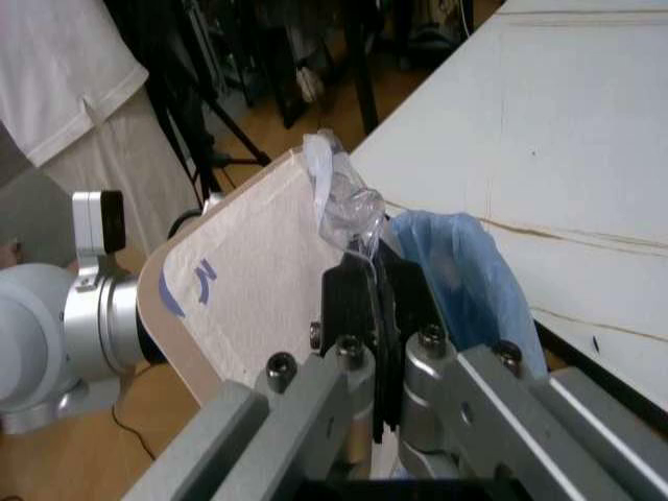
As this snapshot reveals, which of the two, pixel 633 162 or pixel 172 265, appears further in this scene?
pixel 633 162

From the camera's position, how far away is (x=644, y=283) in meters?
0.298

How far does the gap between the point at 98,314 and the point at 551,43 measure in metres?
0.659

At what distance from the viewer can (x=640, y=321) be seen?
283 millimetres

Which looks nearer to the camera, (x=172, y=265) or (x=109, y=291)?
(x=172, y=265)

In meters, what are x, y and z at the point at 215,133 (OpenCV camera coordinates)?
(-0.879, -0.662, 2.551)

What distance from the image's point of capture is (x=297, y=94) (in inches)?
89.39

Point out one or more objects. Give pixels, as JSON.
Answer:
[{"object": "clear wrapper", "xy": [344, 210]}]

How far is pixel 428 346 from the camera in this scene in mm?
90

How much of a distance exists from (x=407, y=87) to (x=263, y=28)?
92.1 centimetres

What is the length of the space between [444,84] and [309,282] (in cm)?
49.7

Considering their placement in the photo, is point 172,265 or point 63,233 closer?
point 172,265

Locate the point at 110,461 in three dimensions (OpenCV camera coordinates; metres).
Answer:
(-0.873, 0.629, 1.313)

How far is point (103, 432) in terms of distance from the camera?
139.9cm

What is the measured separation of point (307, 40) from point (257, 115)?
0.696 metres

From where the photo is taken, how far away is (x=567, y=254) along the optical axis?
337mm

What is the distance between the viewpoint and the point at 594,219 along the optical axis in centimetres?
34.6

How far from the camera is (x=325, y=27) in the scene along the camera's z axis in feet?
6.883
